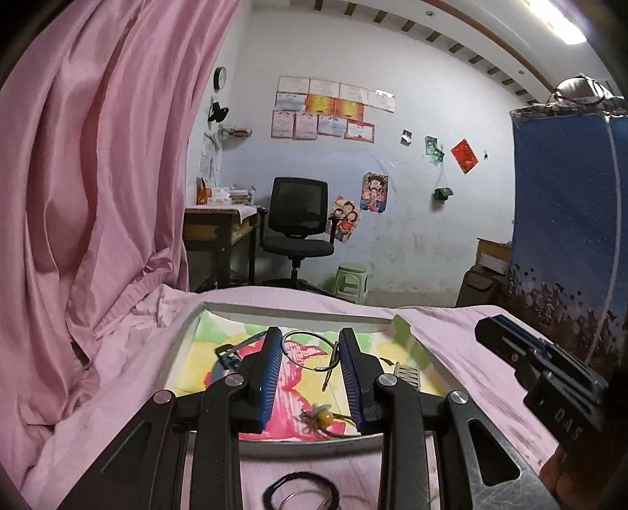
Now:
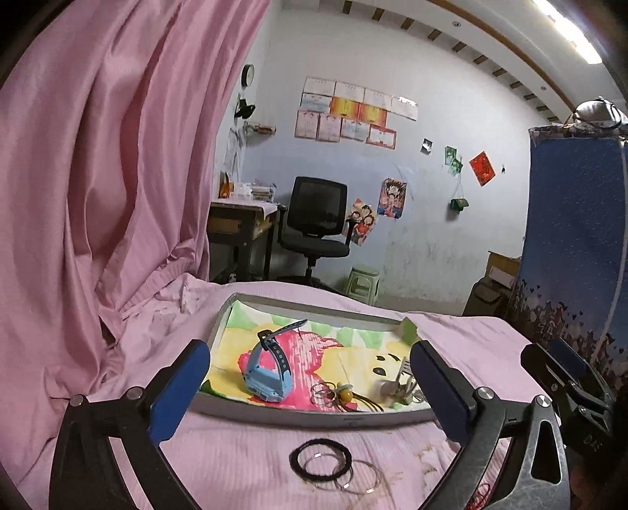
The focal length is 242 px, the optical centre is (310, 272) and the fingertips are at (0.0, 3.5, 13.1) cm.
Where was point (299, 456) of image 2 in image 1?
[274, 496]
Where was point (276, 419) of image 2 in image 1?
[247, 450]
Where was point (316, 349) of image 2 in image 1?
[295, 360]
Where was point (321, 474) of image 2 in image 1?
out of view
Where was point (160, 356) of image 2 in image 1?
[125, 377]
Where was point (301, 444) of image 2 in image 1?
[276, 480]
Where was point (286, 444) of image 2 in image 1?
[259, 481]
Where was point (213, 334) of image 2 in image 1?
[174, 350]
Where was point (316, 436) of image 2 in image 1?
[295, 469]
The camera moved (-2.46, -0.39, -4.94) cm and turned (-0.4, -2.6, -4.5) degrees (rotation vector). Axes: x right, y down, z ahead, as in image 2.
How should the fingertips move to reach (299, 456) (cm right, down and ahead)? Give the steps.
Same point in image 1: (274, 496)
Lens distortion: too large to triangulate
Depth: about 17.4 cm
Right of the camera: about -1.0 cm
Down from the camera: about 16.8 cm
From the fingertips = (right, down, depth) - fingertips = (-1.0, 16.8, 17.4) - (0.0, 3.5, 13.1) = (-1.0, 13.3, 4.3) cm
Between the fingers? no
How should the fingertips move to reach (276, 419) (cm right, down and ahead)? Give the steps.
Same point in image 1: (247, 450)
Lens distortion: too large to triangulate
Depth: about 20.6 cm
Right of the camera: about -3.3 cm
Down from the camera: about 14.4 cm
From the fingertips = (right, down, depth) - fingertips = (-3.3, 14.4, 20.6) - (0.0, 3.5, 13.1) = (-3.3, 10.9, 7.5) cm
Between the fingers? no
